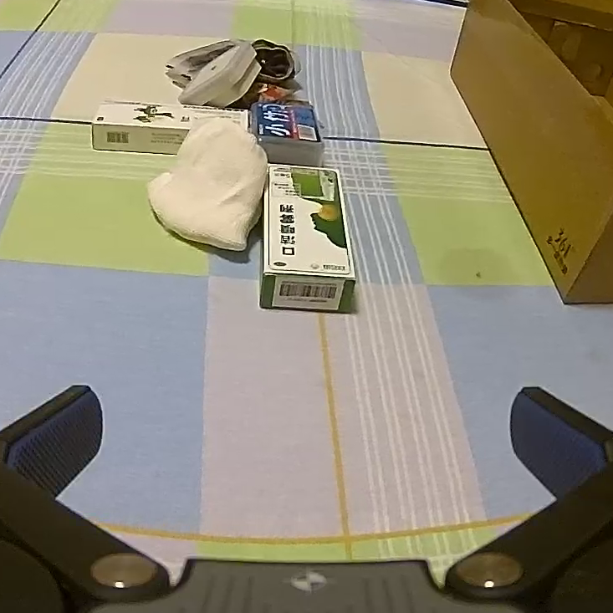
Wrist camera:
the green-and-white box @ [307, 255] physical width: 5.3 cm
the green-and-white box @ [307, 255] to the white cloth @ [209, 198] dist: 8.1 cm
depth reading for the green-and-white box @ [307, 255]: 38.1 cm
